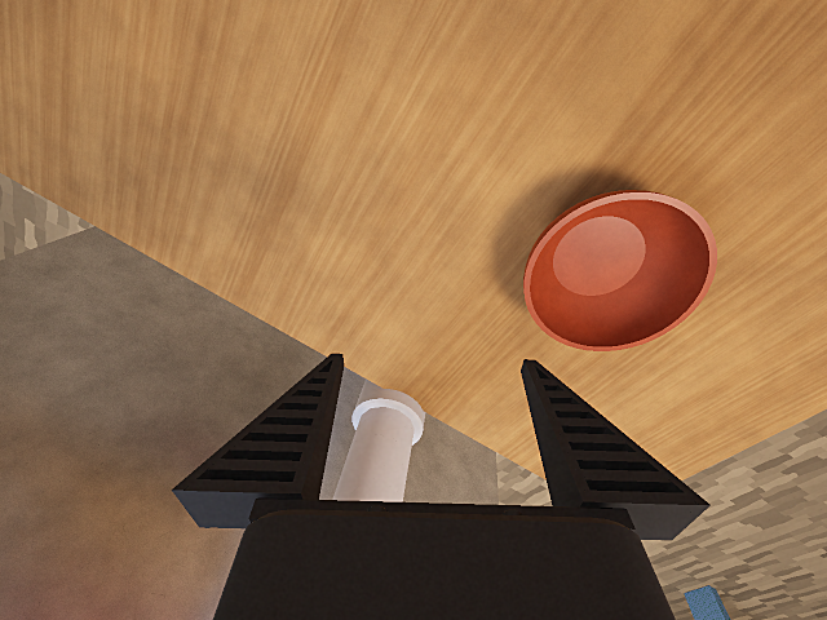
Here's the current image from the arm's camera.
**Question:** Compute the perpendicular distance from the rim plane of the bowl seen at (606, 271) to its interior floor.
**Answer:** About 4.5cm.

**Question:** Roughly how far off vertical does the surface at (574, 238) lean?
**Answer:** About 89 degrees.

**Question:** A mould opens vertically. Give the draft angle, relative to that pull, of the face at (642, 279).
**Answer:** About 48 degrees.

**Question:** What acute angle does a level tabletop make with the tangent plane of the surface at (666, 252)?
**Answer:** About 48 degrees.

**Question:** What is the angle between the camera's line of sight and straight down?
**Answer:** About 32 degrees.

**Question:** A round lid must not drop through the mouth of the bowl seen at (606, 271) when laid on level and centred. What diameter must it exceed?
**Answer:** About 12.5cm.

